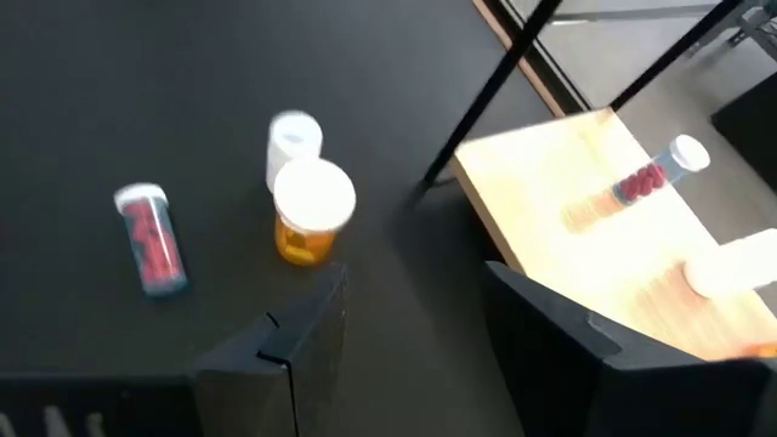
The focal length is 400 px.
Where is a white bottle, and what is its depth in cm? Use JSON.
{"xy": [732, 268], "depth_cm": 27.2}
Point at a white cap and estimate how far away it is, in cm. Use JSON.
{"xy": [313, 193], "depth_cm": 21.9}
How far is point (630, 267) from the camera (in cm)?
29.0
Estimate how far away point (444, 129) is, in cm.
36.5
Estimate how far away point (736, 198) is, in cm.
183.3
